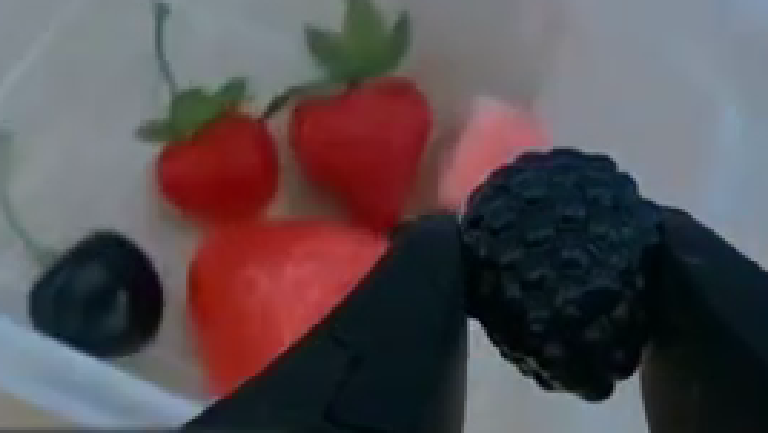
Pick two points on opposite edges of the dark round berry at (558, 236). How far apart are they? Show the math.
Physical size ≈ 2.6 cm
Endpoints: (544, 389), (567, 150)
Apparent size = √((567 - 544)² + (389 - 150)²) = 240 px
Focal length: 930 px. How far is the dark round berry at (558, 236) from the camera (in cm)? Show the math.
Distance = focal length · physical size / apparent size = 930 · 2.6 / 240 = 10.1 cm
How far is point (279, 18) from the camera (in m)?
0.230
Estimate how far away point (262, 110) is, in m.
0.218
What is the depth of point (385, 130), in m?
0.209
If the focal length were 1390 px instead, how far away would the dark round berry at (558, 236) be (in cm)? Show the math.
Distance = focal length · physical size / apparent size = 1390 · 2.6 / 240 = 15.1 cm
